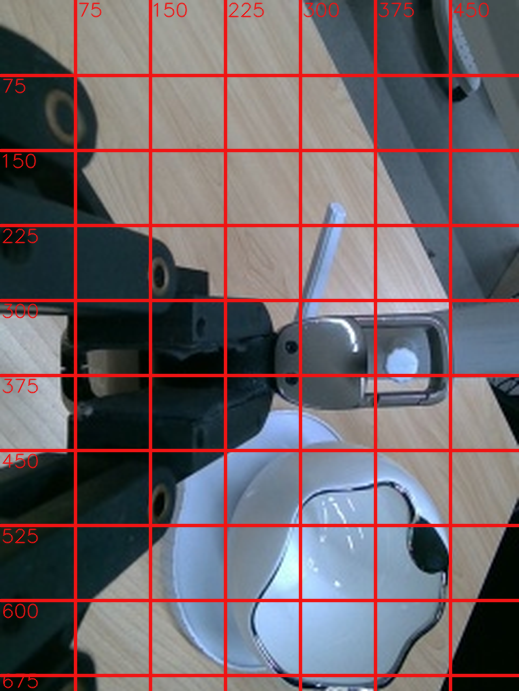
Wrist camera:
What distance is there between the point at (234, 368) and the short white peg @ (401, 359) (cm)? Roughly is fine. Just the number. 4
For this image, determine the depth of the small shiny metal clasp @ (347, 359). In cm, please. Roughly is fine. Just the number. 11
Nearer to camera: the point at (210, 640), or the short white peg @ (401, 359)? short white peg @ (401, 359)
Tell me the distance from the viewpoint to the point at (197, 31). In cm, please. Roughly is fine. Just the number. 33
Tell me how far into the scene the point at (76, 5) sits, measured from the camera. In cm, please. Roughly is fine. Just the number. 28
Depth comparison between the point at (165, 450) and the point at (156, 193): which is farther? point at (156, 193)
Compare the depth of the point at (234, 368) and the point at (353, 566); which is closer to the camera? point at (234, 368)
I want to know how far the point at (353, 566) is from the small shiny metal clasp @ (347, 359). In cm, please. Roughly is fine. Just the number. 26
